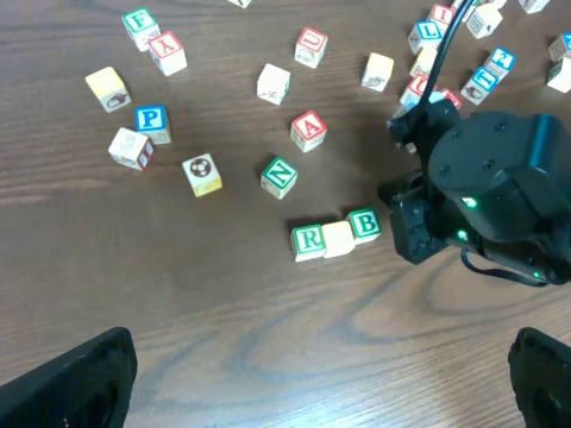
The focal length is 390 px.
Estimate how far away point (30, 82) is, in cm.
42.2
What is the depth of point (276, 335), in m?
0.39
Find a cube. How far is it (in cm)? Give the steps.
Position in the image: (308, 130)
Opposite edges: (297, 116), (318, 145)
Span in the image = √((318 - 297)² + (145 - 116)²) = 36 px
Physical span ≈ 4.0 cm
Depth = focal length × physical span / span in the image = 390 × 4.0 / 36 = 43.3 cm
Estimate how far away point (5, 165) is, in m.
0.39
